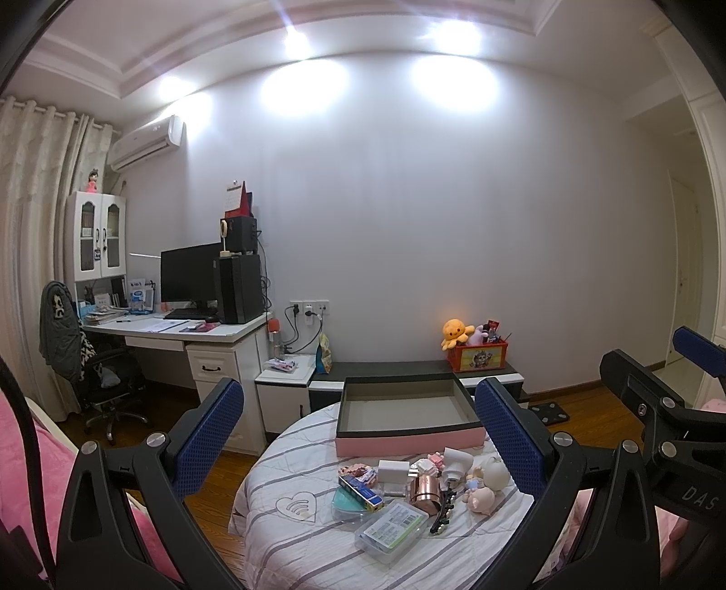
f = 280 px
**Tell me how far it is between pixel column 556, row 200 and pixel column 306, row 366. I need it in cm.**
About 195.3 cm.

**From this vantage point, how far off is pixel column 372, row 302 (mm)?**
About 1647 mm.

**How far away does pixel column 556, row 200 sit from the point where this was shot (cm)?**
About 145.7 cm.

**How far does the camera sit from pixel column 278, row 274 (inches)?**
About 65.6 in.

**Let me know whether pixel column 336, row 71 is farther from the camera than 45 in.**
Yes.

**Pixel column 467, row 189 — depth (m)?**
About 1.511 m.

